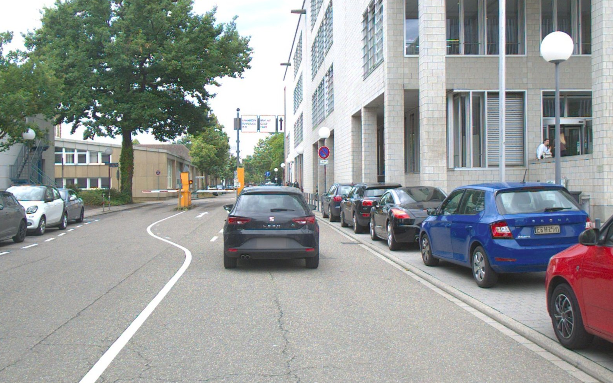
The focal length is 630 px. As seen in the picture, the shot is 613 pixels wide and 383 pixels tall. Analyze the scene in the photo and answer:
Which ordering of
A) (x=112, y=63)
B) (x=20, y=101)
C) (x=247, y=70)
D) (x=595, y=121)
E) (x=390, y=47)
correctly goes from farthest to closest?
(x=247, y=70), (x=112, y=63), (x=20, y=101), (x=390, y=47), (x=595, y=121)

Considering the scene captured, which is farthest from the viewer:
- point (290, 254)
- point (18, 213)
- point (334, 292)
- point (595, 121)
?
point (595, 121)

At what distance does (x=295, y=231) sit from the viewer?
10.5 meters

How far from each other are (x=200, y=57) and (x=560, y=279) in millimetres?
41615

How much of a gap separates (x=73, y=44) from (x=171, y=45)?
7.80 meters

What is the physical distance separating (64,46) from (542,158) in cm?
3388

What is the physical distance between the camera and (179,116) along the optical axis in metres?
51.3

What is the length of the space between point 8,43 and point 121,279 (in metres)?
22.7

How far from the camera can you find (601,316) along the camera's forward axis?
5.40m

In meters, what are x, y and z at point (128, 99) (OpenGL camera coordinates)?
(-12.63, 6.22, -44.23)

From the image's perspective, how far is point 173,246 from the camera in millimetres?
15392

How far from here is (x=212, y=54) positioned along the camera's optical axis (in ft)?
142

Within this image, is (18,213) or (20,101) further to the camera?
(20,101)

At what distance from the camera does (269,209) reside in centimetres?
1060

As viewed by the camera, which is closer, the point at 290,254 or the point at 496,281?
the point at 496,281

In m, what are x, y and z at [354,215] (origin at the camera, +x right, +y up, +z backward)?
(1.46, -0.70, -19.29)

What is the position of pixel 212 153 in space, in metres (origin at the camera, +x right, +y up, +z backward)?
(-11.63, 4.40, -77.11)

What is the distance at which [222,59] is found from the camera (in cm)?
4682

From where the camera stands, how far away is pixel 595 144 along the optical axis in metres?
20.1

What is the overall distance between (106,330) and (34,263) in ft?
22.7

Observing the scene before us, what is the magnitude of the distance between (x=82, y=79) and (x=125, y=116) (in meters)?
3.71

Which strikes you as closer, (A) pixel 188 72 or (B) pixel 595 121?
(B) pixel 595 121

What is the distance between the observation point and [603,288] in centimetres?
535
